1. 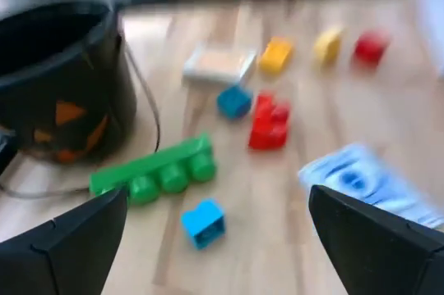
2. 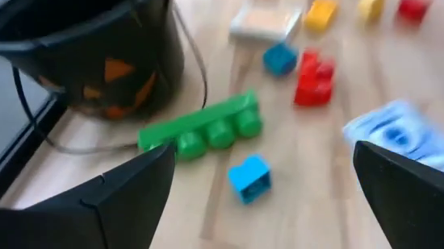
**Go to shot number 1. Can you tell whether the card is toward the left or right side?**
right

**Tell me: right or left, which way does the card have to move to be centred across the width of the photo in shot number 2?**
left

